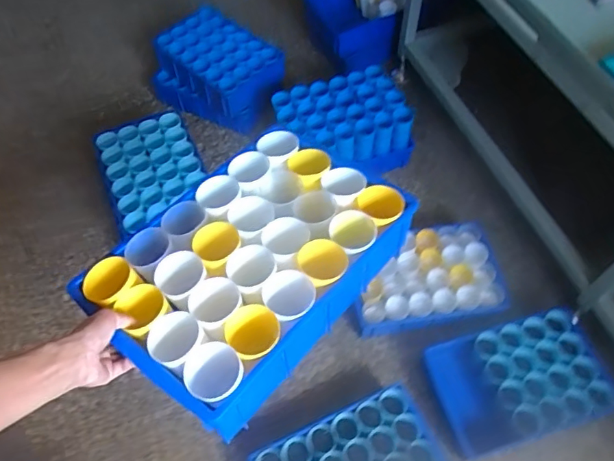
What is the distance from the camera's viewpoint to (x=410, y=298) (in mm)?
1296

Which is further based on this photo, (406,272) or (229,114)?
(229,114)

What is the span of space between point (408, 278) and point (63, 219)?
3.396 feet

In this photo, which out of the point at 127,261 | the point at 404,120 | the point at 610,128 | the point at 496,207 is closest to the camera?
the point at 127,261

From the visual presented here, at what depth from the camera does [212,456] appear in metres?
1.190

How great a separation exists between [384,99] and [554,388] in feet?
2.919

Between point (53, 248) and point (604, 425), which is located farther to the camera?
point (53, 248)

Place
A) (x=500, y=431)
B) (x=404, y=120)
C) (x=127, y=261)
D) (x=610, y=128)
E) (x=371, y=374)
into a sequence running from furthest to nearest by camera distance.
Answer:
(x=404, y=120) > (x=371, y=374) > (x=500, y=431) > (x=610, y=128) > (x=127, y=261)

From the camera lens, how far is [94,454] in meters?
1.196

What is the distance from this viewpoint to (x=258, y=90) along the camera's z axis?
1.556 metres

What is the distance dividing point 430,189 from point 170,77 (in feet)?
3.016

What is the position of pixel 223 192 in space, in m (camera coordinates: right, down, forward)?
(-0.120, -0.055, 0.719)

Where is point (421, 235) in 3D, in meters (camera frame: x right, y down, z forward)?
(0.321, 0.014, 1.399)

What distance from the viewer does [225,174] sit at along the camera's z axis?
0.723 m

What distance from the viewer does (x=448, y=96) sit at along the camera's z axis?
67.94 inches

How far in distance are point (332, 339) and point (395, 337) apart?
167mm

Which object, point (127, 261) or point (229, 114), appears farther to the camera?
point (229, 114)

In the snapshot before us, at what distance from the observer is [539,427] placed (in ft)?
3.712

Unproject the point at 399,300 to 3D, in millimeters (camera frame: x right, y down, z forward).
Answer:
(240, 182, 1292)

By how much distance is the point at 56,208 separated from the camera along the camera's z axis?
1.533 m

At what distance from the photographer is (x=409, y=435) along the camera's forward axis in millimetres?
1136

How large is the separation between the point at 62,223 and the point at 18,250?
0.460 ft

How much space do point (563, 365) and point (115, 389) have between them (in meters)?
1.107
